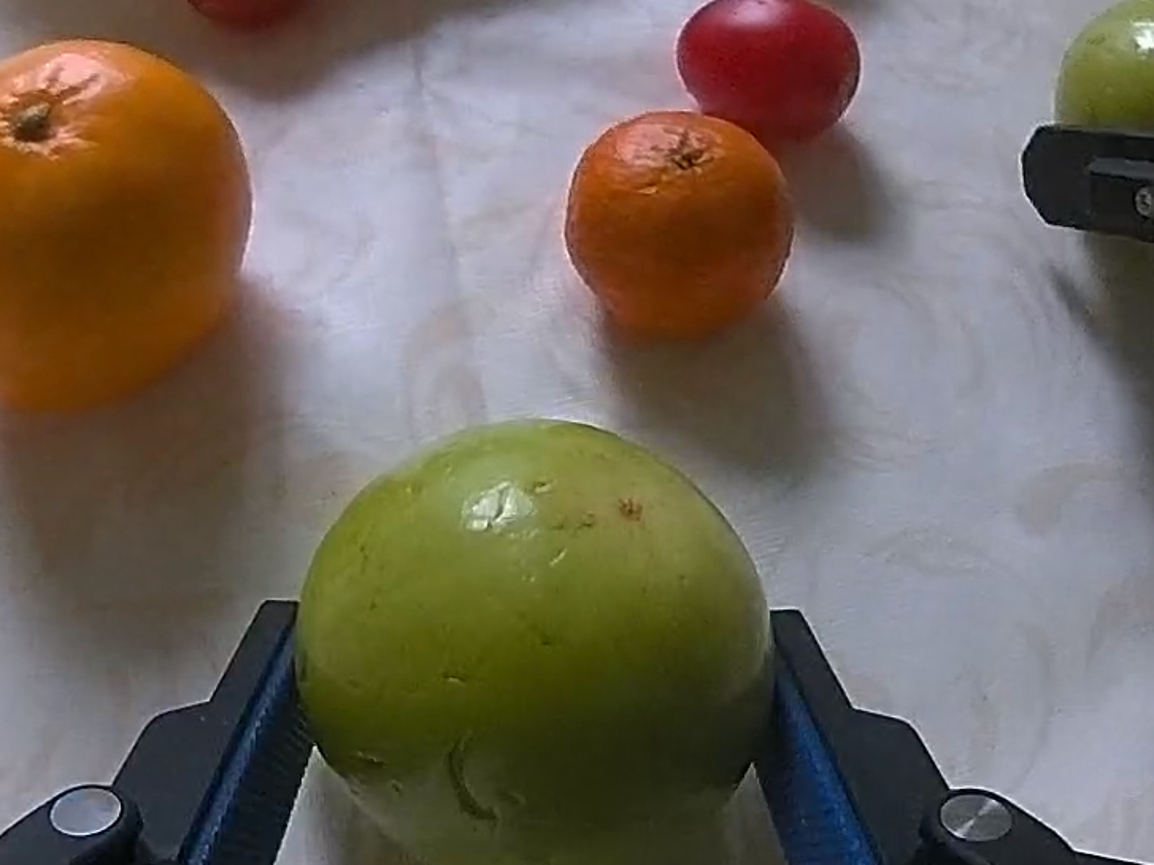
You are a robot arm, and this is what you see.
the green apple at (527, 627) is the destination; in depth from the camera, the small orange at (678, 205) goes closer
In image terms, the vertical direction the small orange at (678, 205) must move to reach the green apple is down.
